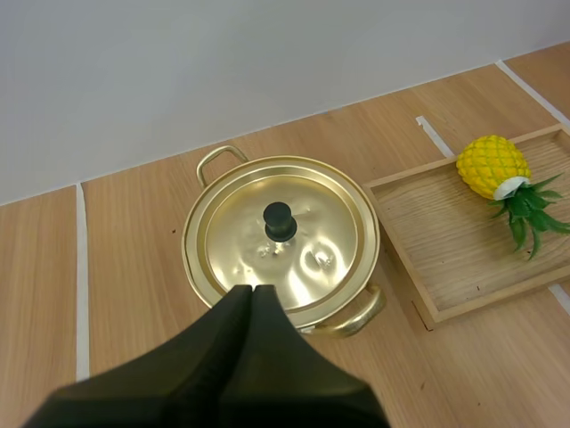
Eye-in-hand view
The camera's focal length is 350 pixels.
Input: Would the black knob make it through a 0.01 metres-wide passage? Return JSON.
Output: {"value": false}
Input: The black knob: how long? [meters] Return JSON.
Output: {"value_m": 0.03}
Input: How far away from the viewer does the black knob sit? [meters] Return JSON.
Output: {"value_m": 0.27}
